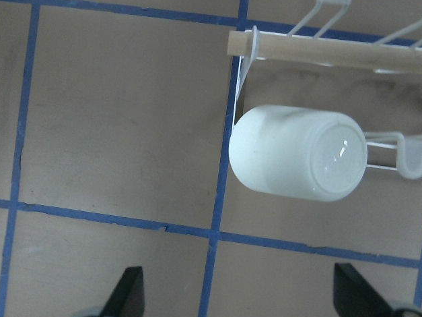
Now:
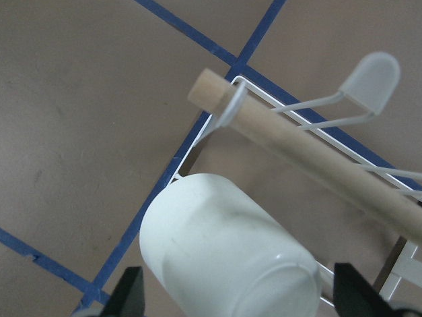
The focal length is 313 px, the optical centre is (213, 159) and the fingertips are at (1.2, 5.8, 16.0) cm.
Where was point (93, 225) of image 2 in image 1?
[194, 189]
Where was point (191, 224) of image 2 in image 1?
[262, 136]
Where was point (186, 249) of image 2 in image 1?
[266, 151]
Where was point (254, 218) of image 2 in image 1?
[300, 112]
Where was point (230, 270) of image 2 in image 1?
[298, 144]
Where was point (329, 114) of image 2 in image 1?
[320, 23]
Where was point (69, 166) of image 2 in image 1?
[158, 156]
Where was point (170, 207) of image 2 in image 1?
[244, 135]
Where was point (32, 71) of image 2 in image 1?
[102, 103]
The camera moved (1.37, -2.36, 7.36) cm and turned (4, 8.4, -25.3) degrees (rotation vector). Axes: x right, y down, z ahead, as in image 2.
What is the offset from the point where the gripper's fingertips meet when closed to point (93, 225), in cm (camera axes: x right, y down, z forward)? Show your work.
Match in image 1: (194, 189)
Lens distortion: small
Without the rotation = (194, 189) rotated by (-4, -8.4, 25.3) degrees = (132, 190)
Parallax in x = 132 - 93 = 39 px
Pixels from centre = 132 - 213 = -81 px
Depth = (focal length * move right - pixels from centre * move ahead) / parallax = (313 * 1.37 - (-81) * 7.36) / 39 = (428.81 - (-596.16)) / 39 = 1024.97 / 39 = 26.3 cm
Right of the camera = (x - centre x) * depth / focal length = (93 - 213) * 26.3 / 313 = -10.1 cm
Down from the camera = (y - centre y) * depth / focal length = (225 - 159) * 26.3 / 313 = 5.5 cm
From the fingertips = (right, down, depth) - fingertips = (-10.1, 5.5, 26.3) - (1.2, 5.8, 16.0) = (-11.3, -0.3, 10.3) cm
Would the fingertips close on that exact spot? no
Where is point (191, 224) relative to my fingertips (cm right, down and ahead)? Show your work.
Match in image 1: (262, 136)
Lens distortion: small
Without the rotation = (262, 136) rotated by (-4, -8.4, 25.3) degrees = (217, 170)
Parallax in y = 170 - 224 = -54 px
Pixels from centre = 170 - 159 = 11 px
Depth = (focal length * move down - pixels from centre * move ahead) / parallax = (313 * (-2.36) - 11 * 7.36) / (-54) = (-738.68 - 80.96) / (-54) = -819.64 / (-54) = 15.2 cm
Right of the camera = (x - centre x) * depth / focal length = (191 - 213) * 15.2 / 313 = -1.1 cm
Down from the camera = (y - centre y) * depth / focal length = (224 - 159) * 15.2 / 313 = 3.2 cm
From the fingertips = (right, down, depth) - fingertips = (-1.1, 3.2, 15.2) - (1.2, 5.8, 16.0) = (-2.3, -2.6, -0.8) cm
Would the fingertips close on that exact spot? no
